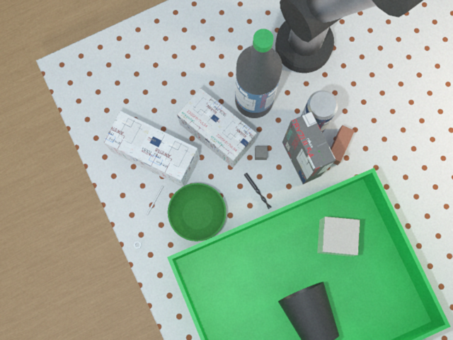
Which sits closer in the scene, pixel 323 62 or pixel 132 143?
pixel 132 143

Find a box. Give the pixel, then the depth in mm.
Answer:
(216, 127), 1069 mm

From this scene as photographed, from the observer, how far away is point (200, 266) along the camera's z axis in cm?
109.3

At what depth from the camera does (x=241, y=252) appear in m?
1.10

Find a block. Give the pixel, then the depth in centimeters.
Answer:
(341, 143), 110.6 centimeters

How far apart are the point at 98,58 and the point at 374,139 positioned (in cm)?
56.7

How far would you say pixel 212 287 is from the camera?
1.09m

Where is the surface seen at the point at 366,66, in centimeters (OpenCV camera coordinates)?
(27.7, -20.5, 116.6)

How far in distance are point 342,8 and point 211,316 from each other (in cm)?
58.3

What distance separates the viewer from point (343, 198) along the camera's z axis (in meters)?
1.11

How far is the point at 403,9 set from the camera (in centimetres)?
68.2

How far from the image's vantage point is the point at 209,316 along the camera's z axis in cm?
107.7

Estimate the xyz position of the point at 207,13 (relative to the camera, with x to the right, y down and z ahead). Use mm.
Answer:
(-39, -314, 1186)

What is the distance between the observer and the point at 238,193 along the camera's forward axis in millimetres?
1121

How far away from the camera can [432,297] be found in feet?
3.32

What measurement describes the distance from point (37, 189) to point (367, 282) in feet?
3.83

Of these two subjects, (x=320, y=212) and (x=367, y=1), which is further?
(x=320, y=212)

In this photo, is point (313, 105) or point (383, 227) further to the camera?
point (383, 227)

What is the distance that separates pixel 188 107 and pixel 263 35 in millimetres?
263
